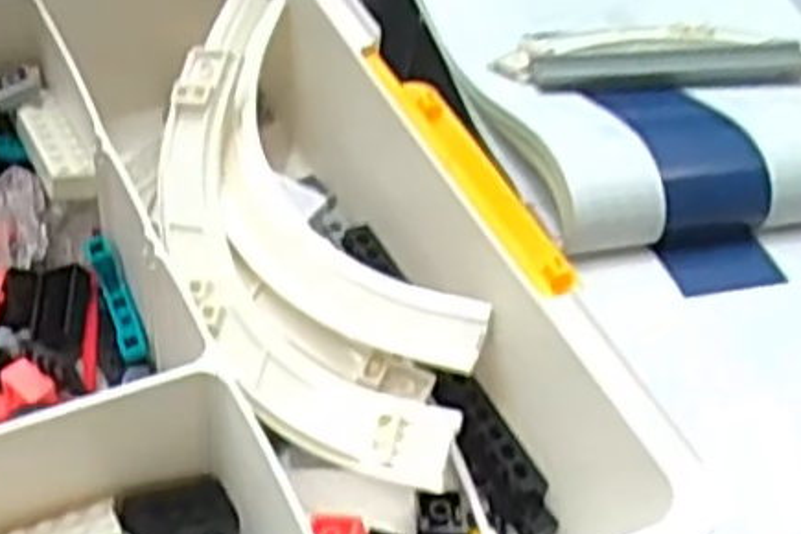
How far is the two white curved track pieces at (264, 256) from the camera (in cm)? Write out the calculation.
Opposite edges: (176, 78), (444, 485)
Physical size ~ 16.8 cm
Size in the image = sqrt((444 - 176)**2 + (485 - 78)**2) = 487 px
Focal length ~ 1120 px
Distance = focal length * physical size / size in the image = 1120 * 16.8 / 487 = 38.6 cm
